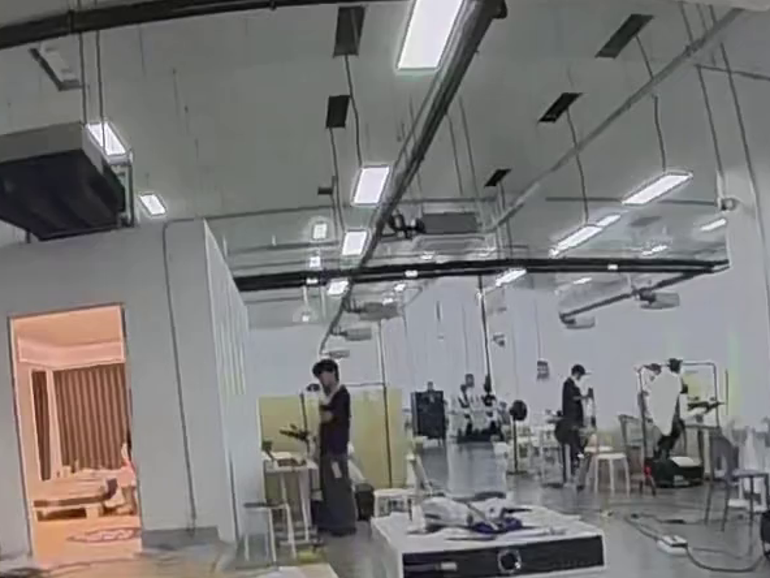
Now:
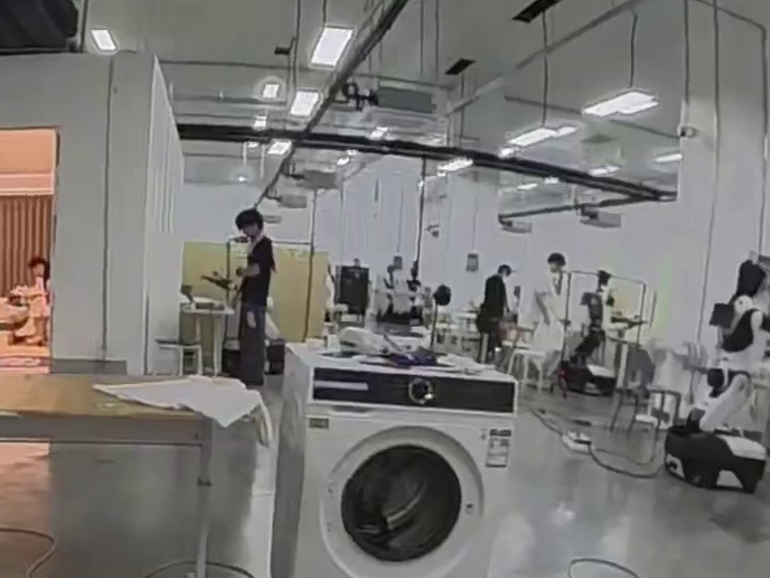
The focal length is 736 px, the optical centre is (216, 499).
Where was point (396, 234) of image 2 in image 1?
[463, 352]
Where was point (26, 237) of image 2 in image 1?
[104, 405]
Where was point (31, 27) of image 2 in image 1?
[82, 211]
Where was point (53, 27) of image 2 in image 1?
[103, 207]
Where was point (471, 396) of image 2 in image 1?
[560, 556]
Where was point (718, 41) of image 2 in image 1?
[738, 104]
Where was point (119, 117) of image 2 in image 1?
[178, 284]
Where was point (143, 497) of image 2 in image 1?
out of view
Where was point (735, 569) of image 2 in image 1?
out of view
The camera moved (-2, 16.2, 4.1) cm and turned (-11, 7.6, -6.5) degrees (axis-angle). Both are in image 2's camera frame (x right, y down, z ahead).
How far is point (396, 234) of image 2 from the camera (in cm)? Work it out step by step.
Match in image 1: (463, 352)
Lens distortion: too large to triangulate
Depth ≈ 727.3 cm
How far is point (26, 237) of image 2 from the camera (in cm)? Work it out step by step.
Match in image 1: (104, 405)
Lens distortion: too large to triangulate
Depth ≈ 663.5 cm
